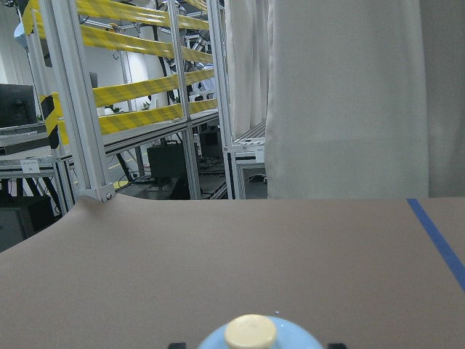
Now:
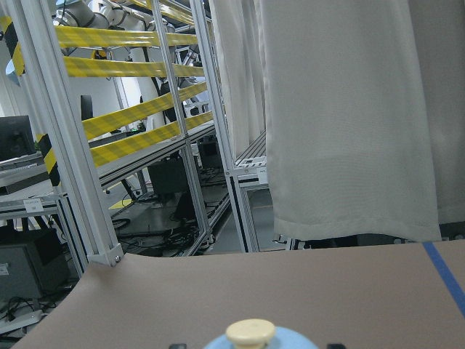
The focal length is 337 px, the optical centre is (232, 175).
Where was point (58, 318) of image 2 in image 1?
[46, 238]
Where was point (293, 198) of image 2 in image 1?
[288, 178]
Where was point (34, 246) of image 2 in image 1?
[27, 211]
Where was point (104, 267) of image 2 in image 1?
[94, 201]
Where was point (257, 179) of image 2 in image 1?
[254, 158]
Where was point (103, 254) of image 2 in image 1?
[95, 189]
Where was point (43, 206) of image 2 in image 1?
[40, 168]
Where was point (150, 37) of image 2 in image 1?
[161, 16]
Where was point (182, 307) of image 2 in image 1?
[167, 235]
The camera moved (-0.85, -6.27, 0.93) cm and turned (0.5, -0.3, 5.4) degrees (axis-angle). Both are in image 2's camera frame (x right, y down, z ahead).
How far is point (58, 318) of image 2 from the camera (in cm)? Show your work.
Same point in image 1: (46, 238)
Lens distortion: small
With the camera's turn undone = (46, 238) rotated by (-0.5, 0.3, -5.4) degrees = (55, 258)
Parallax in y = 258 - 318 = -60 px
Pixels from centre = 258 - 175 = 83 px
Depth = (focal length × move down - pixels from centre × move ahead) / parallax = (337 × (-6.27) - 83 × 0.93) / (-60) = (-2112.99 - 77.19) / (-60) = -2190.18 / (-60) = 36.5 cm
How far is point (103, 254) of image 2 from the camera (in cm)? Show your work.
Same point in image 1: (95, 189)
Lens distortion: small
With the camera's turn undone = (95, 189) rotated by (-0.5, 0.3, -5.4) degrees = (99, 205)
Parallax in y = 205 - 254 = -49 px
Pixels from centre = 205 - 175 = 30 px
Depth = (focal length × move down - pixels from centre × move ahead) / parallax = (337 × (-6.27) - 30 × 0.93) / (-49) = (-2112.99 - 27.9) / (-49) = -2140.89 / (-49) = 43.7 cm
